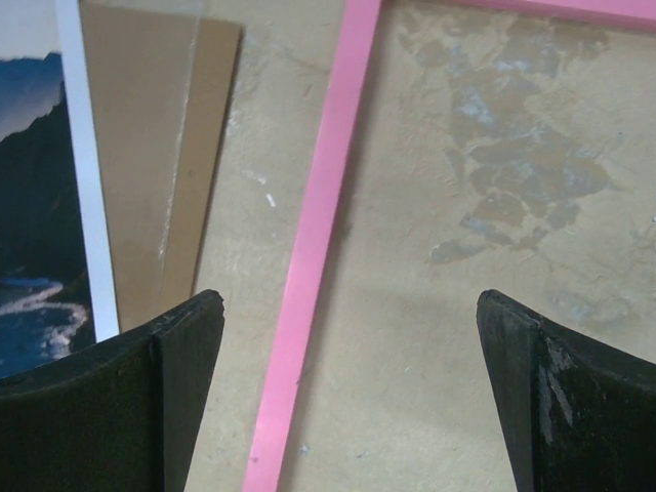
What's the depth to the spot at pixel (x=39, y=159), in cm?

~30.7 cm

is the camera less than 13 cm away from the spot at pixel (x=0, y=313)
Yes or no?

no

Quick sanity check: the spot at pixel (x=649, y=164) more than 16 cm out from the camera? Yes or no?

yes

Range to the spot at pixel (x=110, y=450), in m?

~0.082 m

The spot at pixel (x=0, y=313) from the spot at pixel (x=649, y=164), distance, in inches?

~16.6 in

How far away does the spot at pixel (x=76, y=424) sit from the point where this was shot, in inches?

~2.8 in

